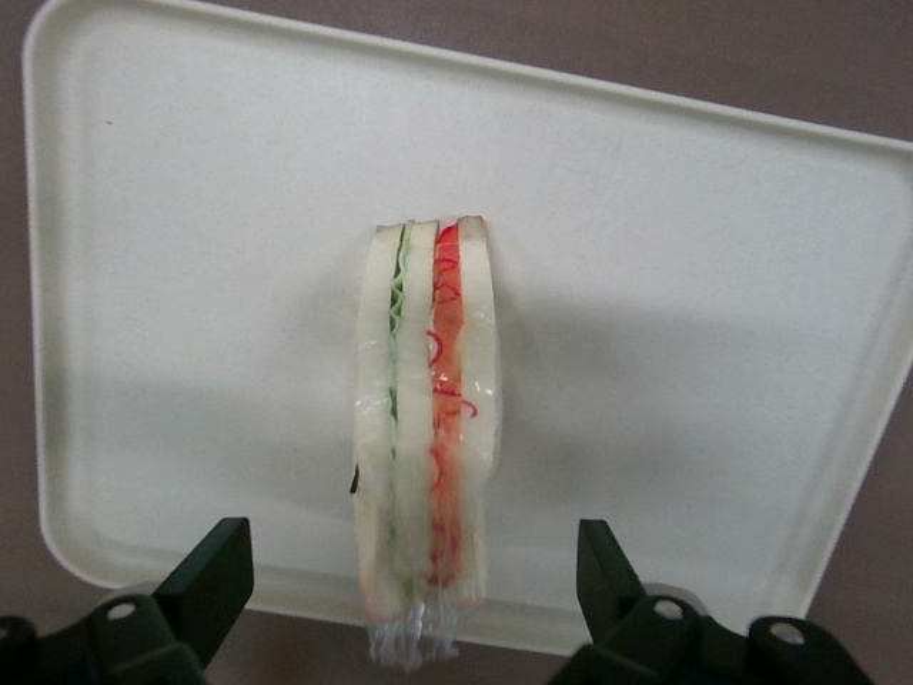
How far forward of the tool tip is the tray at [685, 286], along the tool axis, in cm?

8.9 centimeters

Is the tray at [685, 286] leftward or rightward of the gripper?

right

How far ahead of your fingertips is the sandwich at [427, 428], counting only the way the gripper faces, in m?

0.023 meters

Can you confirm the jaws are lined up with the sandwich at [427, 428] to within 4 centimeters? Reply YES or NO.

YES

